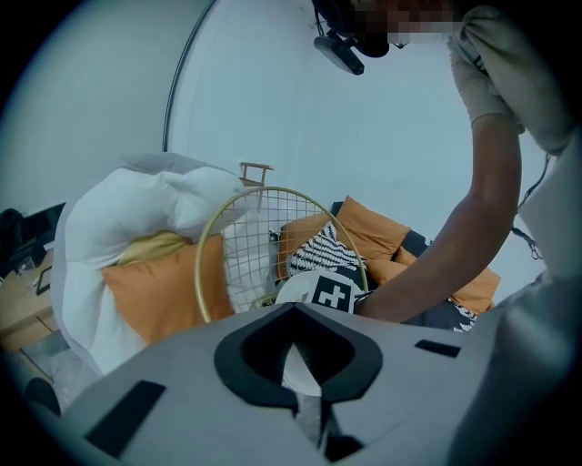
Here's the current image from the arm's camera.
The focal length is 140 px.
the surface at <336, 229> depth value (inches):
39
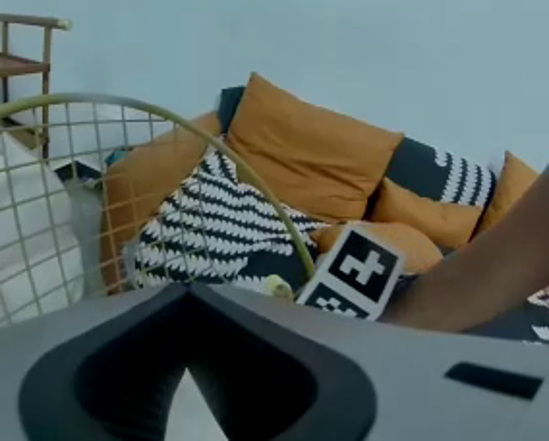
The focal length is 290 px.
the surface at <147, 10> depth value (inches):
37
